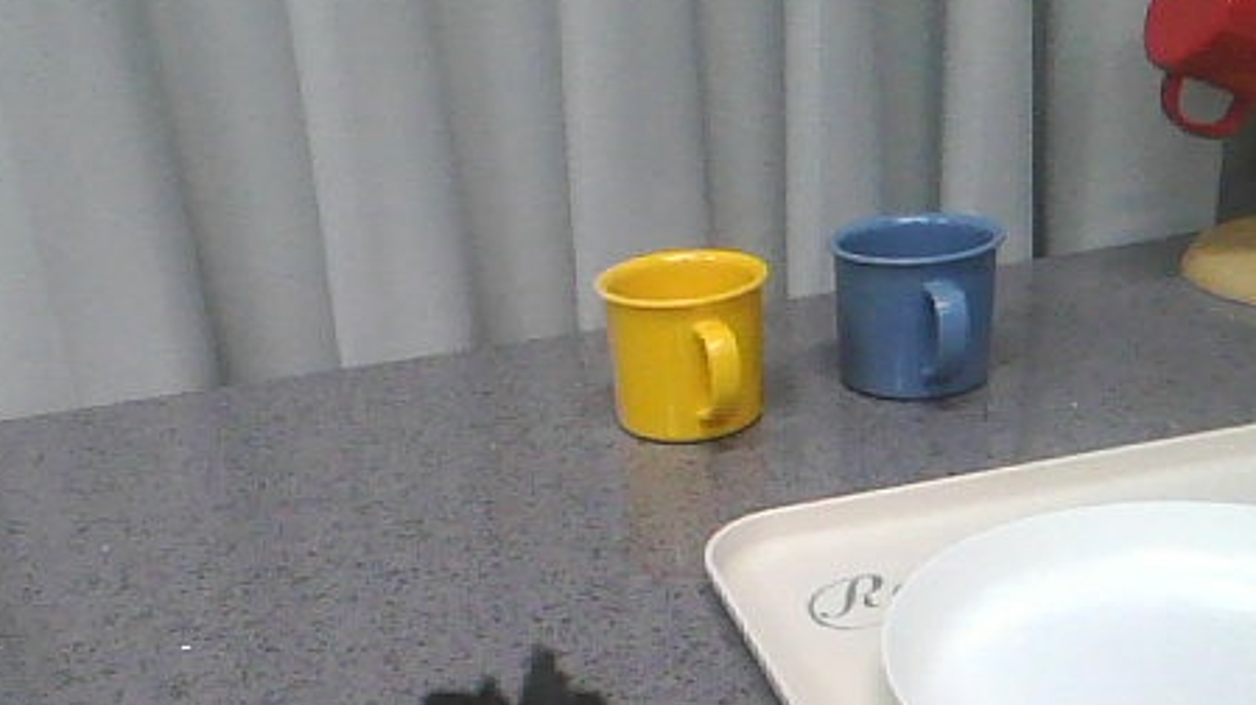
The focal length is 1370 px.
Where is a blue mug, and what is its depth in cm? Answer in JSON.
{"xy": [913, 272], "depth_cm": 60.7}
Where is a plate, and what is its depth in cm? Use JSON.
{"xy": [1167, 686], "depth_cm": 40.8}
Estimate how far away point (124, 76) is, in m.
0.693
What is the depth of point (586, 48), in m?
0.722
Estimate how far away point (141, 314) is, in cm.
73.8
